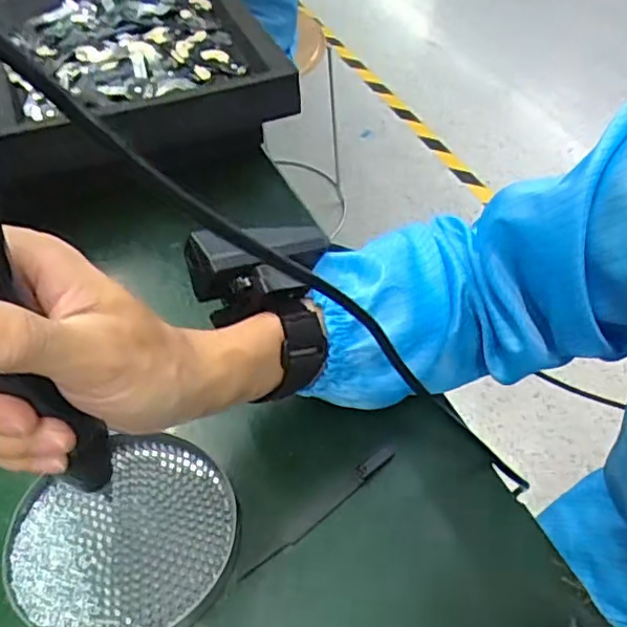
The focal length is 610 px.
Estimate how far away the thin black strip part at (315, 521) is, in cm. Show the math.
Opposite edges: (239, 582), (392, 446)
Real size ≈ 11.6 cm
Size in the image = √((392 − 239)² + (582 − 446)²) = 205 px
Depth = focal length × real size / size in the image = 610 × 11.6 / 205 = 34.5 cm
